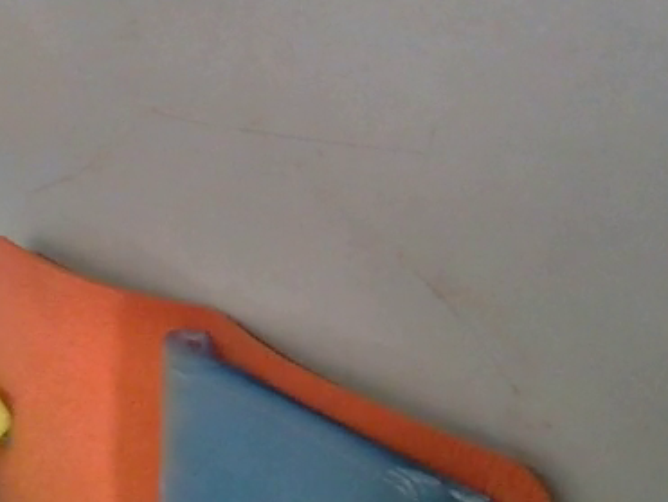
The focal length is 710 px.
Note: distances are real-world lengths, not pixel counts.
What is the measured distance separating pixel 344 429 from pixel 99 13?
0.327 feet

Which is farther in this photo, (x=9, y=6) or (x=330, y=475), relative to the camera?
(x=9, y=6)

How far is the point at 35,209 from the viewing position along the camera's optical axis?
176mm

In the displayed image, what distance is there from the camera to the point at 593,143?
0.086 meters

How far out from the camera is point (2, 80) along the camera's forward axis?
17.9cm

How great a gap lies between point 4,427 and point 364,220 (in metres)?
0.121

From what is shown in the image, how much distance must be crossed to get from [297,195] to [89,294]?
6.1 centimetres

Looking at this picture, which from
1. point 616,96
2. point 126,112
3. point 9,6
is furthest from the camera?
point 9,6

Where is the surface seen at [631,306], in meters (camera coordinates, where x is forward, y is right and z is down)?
(0.085, 0.035, 0.007)

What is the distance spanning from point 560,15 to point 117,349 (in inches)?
4.29

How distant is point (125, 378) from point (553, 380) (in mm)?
96

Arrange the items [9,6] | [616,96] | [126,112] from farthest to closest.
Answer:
[9,6] → [126,112] → [616,96]

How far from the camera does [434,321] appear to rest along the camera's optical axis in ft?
0.337

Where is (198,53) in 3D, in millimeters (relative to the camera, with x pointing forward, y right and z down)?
(130, -24, -35)

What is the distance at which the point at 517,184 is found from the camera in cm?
9.3

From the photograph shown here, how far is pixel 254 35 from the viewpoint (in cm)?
12.1

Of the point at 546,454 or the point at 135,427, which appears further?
the point at 135,427

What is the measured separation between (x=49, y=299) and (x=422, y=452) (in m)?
0.103

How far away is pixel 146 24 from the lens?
14.0cm

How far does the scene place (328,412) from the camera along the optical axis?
11.4cm

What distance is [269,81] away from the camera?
0.120 m

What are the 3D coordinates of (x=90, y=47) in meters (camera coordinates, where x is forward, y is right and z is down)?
(0.153, -0.052, -0.043)
